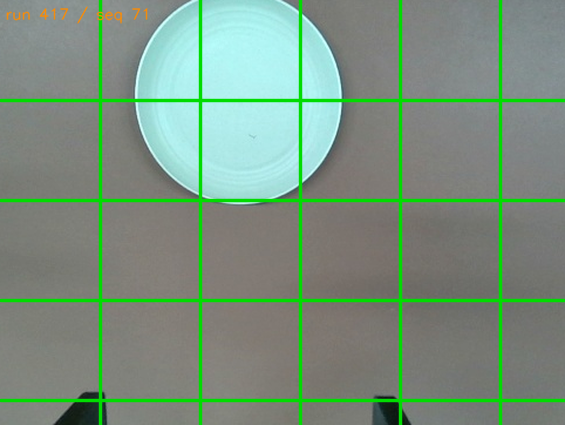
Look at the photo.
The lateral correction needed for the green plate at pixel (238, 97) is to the left.
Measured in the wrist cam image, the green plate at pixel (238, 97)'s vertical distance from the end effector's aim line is 179 mm up.
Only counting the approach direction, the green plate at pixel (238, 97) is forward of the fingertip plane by 373 mm.
